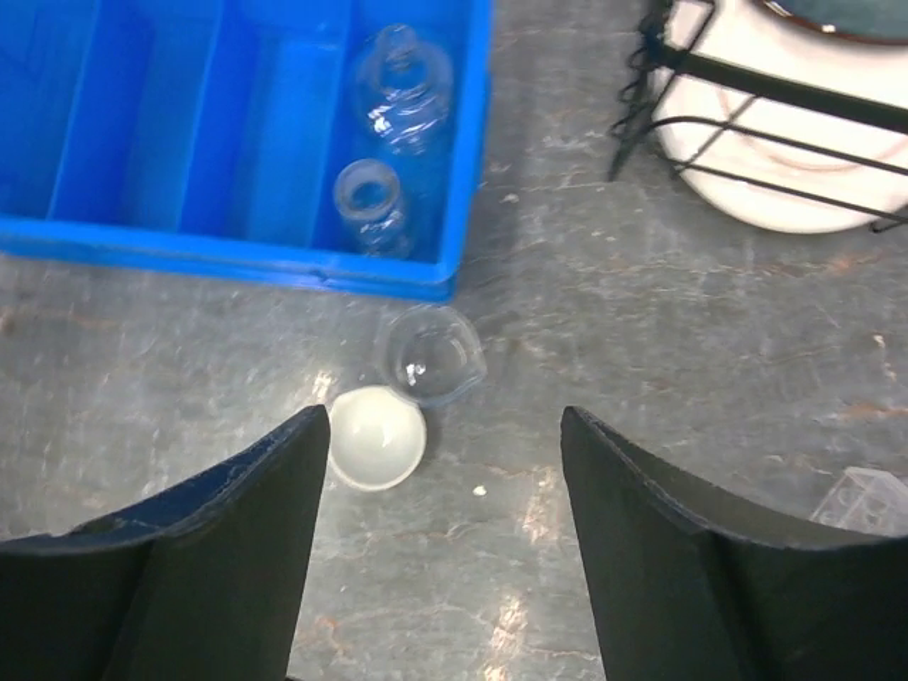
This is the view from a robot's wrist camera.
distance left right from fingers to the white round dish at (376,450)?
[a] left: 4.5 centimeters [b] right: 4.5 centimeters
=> [a] left: 4.5 centimeters
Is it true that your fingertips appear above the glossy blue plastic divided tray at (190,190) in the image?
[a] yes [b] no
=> [b] no
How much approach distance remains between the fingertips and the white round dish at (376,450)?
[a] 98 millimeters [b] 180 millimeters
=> [a] 98 millimeters
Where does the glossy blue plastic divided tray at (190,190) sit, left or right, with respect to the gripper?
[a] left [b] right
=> [a] left
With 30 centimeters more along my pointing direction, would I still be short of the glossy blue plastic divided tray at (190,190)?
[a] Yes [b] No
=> [b] No
